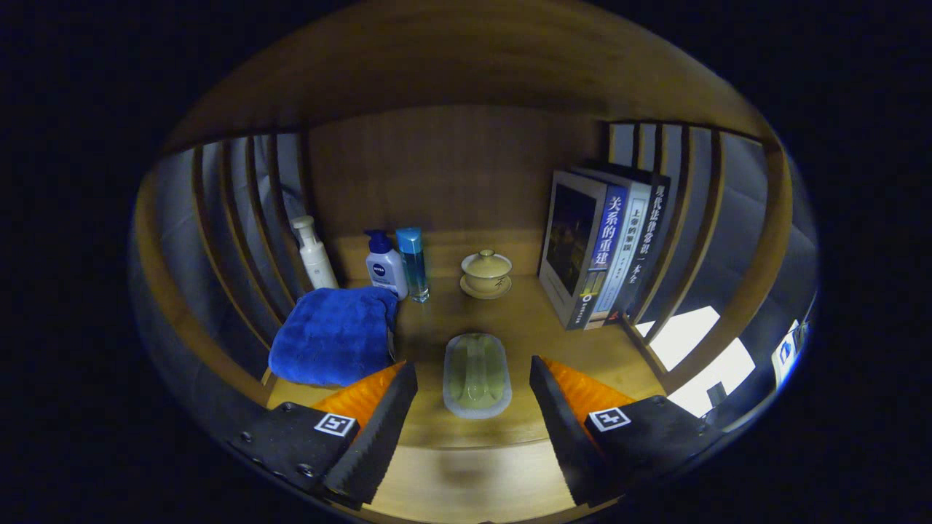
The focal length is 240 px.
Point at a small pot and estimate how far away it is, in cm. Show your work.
Location: (486, 266)
Endpoints: (461, 265), (507, 276)
Span in pixels = √((507 - 461)² + (276 - 265)²) = 47 px
True span ≈ 8.1 cm
Depth = focal length · true span / span in pixels = 240 · 8.1 / 47 = 41.4 cm
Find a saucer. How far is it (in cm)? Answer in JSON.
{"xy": [470, 292], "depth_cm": 41.4}
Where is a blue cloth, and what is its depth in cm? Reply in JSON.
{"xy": [331, 339], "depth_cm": 24.7}
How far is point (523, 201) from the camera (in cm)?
40.6
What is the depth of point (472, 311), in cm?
39.5
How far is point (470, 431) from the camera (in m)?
0.202
